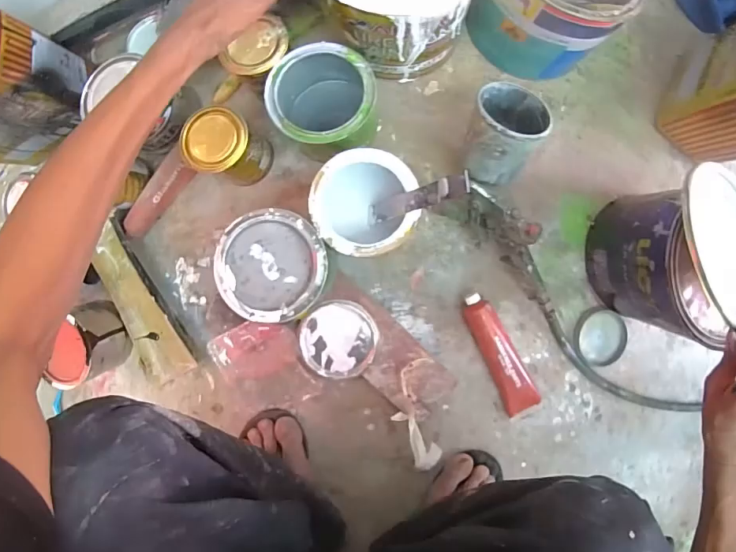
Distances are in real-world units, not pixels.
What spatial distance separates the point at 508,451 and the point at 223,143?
0.521 m

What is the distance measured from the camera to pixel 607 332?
594mm

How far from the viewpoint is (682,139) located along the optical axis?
1.729 feet

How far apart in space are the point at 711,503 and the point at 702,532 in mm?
33

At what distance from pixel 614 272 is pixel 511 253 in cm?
12.6

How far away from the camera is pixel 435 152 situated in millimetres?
581

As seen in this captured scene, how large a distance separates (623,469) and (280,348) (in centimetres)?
52.8

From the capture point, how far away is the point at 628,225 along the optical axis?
0.478 metres

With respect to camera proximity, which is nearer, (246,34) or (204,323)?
(246,34)

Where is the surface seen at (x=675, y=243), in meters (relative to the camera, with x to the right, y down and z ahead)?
(0.286, -0.041, 0.388)

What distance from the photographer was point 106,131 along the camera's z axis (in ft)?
0.941

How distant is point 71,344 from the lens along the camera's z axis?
0.502 m

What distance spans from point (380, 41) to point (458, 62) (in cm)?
16.2

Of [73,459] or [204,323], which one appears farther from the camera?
[204,323]

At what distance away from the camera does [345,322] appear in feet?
1.936

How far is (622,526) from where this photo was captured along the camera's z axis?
210mm

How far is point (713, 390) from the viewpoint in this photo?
0.342 meters

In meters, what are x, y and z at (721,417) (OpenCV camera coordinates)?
(0.304, 0.105, 0.322)

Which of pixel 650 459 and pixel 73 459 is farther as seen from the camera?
pixel 650 459

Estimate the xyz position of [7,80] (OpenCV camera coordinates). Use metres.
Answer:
(-0.362, -0.222, 0.371)

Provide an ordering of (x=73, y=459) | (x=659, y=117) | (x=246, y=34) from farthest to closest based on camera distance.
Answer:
(x=659, y=117), (x=246, y=34), (x=73, y=459)

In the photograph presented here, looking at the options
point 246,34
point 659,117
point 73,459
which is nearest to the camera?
point 73,459

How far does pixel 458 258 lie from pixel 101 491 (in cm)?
48.9
